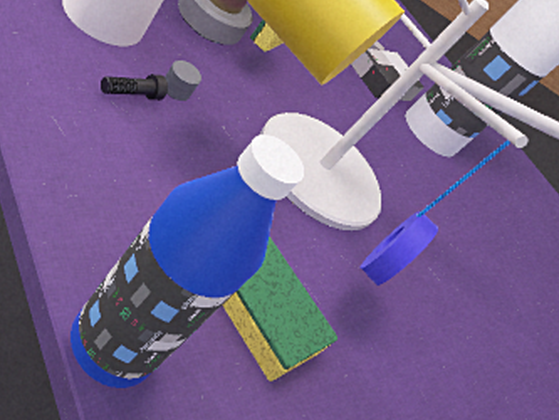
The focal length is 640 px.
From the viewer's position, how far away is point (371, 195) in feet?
2.292

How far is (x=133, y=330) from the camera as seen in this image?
0.362 metres

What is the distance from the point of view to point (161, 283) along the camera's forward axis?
0.334 m

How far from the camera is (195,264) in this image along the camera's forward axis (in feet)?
1.047

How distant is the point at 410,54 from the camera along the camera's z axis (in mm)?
1065

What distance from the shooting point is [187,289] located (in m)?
0.332

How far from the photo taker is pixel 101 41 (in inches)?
24.09

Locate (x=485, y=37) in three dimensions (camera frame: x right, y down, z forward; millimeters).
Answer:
(255, -215, 818)

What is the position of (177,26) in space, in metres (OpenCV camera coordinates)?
(-0.118, -0.211, 0.710)

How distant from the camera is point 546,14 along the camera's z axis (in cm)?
75.7

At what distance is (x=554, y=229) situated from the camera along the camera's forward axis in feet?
3.112
